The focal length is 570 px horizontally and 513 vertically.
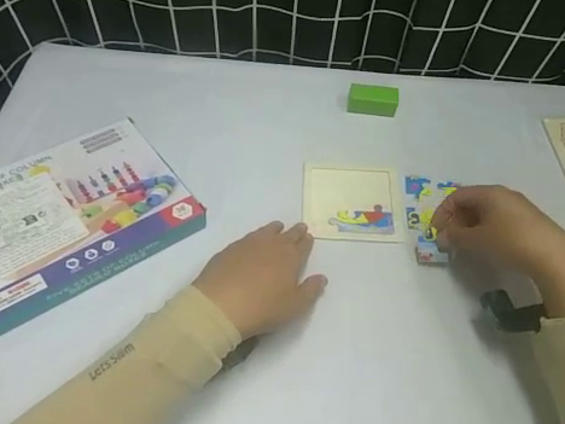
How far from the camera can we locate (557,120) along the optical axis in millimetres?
718

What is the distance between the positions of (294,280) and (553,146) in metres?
0.407

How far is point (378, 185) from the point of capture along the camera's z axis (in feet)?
2.128

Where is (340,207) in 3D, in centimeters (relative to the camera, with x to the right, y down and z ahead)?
(6.4, -0.6, 62.9)

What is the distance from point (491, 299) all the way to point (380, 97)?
0.302 meters

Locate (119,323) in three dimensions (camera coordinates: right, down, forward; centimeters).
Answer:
(-15.2, 11.4, 56.2)

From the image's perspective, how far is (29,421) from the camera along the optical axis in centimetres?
40.0

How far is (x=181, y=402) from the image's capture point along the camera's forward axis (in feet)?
1.446

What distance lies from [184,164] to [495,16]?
421mm

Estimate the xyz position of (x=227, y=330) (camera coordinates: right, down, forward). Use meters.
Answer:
(-0.041, 0.097, 0.445)

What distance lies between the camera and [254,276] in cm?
47.7

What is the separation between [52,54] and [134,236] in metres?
0.331

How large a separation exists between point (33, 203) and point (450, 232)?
0.412 meters

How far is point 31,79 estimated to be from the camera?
70.1 centimetres

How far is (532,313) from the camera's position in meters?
0.488

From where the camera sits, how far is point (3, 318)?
52.4 cm

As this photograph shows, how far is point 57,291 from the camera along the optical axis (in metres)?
0.540

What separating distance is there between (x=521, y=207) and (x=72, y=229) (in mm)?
415
